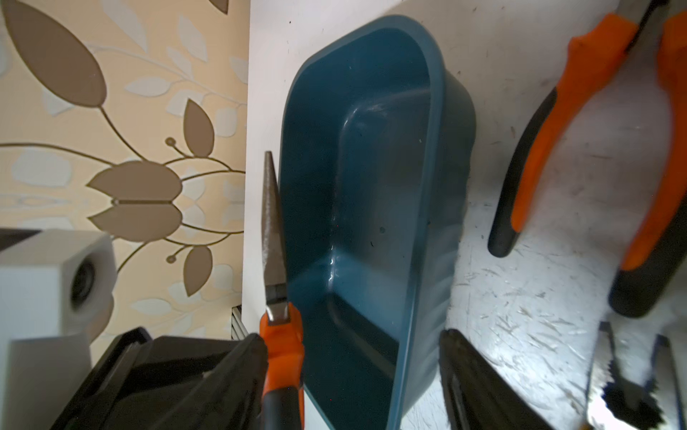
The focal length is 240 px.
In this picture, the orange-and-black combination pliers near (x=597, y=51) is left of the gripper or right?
Right.
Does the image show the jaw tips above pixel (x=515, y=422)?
Yes.
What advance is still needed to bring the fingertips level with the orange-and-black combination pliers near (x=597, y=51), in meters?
It's 0.05 m.
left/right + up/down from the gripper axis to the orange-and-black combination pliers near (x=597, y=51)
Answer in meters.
Shift 0.10 m right and 0.10 m up.
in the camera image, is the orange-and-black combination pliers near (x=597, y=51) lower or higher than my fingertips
In the camera image, the orange-and-black combination pliers near (x=597, y=51) appears higher than the fingertips.
